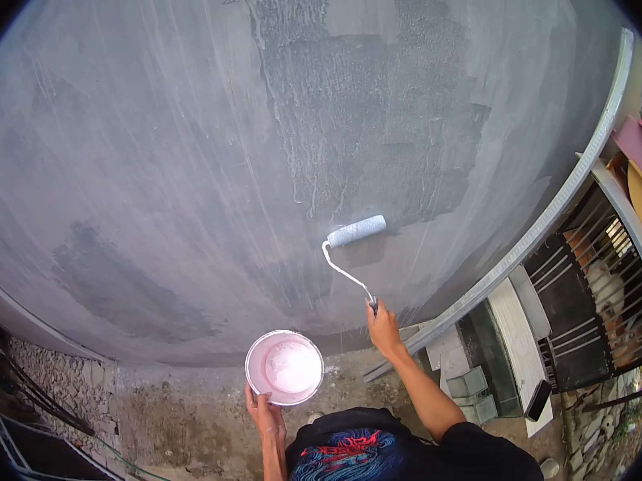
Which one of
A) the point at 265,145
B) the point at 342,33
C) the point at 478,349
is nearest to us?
the point at 342,33

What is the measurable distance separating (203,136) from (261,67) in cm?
12.2

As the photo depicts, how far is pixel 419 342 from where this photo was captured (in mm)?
875

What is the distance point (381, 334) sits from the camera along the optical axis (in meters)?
0.52

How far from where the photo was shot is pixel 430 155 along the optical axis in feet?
1.23

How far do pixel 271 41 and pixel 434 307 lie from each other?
1123 mm

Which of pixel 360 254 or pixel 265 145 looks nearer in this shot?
pixel 265 145

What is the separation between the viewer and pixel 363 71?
0.26m

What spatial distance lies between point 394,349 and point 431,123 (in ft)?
1.51

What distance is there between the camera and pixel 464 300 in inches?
27.07

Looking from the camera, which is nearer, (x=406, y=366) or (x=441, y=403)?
(x=441, y=403)

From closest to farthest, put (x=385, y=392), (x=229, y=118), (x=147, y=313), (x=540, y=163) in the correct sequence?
(x=229, y=118) → (x=540, y=163) → (x=147, y=313) → (x=385, y=392)

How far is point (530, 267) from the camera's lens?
73.8 cm

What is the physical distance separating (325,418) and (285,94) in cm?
65.8

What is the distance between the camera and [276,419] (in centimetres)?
43.3

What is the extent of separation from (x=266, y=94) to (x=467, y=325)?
1.18 m

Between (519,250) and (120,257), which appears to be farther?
(519,250)

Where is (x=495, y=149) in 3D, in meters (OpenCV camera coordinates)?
(0.340, -0.180, 0.371)

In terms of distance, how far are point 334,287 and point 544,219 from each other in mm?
607

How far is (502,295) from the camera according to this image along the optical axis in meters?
0.81

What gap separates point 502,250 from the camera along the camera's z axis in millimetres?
707

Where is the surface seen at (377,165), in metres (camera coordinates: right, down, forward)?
(0.092, -0.121, 0.381)

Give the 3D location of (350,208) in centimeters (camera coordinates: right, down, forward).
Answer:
(5.3, -5.8, 45.1)
